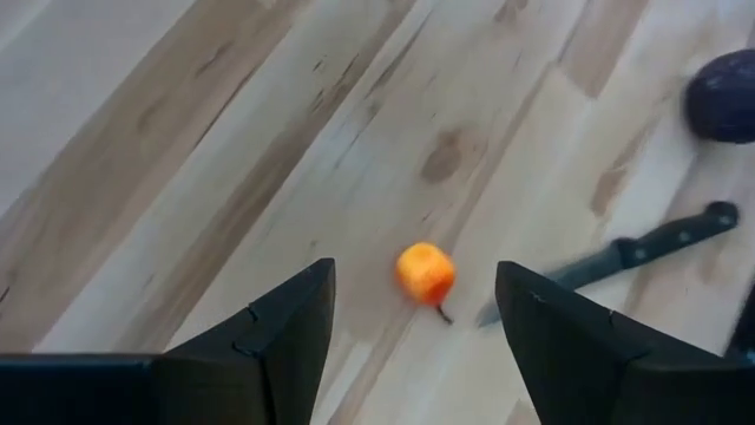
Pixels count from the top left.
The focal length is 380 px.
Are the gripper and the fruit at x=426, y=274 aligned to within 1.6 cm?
No.
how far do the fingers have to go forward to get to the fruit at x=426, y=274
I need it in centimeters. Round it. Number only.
7
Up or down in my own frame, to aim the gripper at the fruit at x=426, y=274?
down
